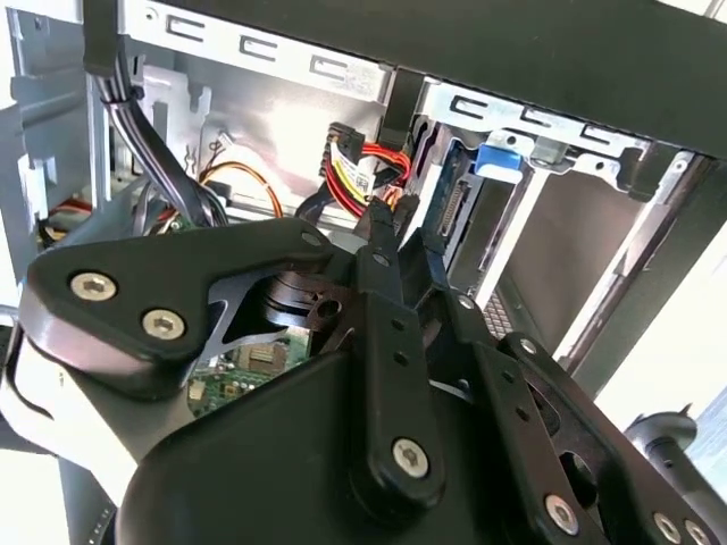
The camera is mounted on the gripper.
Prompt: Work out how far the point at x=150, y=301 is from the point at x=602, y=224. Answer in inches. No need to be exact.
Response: 8 in

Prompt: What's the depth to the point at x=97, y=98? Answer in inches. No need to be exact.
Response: 8 in

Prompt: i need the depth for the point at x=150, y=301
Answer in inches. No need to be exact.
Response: 3 in

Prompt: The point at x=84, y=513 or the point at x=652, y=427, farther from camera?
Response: the point at x=652, y=427

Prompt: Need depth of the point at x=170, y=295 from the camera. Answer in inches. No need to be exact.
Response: 3 in

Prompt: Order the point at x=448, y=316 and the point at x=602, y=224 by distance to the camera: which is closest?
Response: the point at x=448, y=316

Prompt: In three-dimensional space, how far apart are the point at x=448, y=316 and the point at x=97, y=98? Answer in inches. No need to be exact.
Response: 7 in

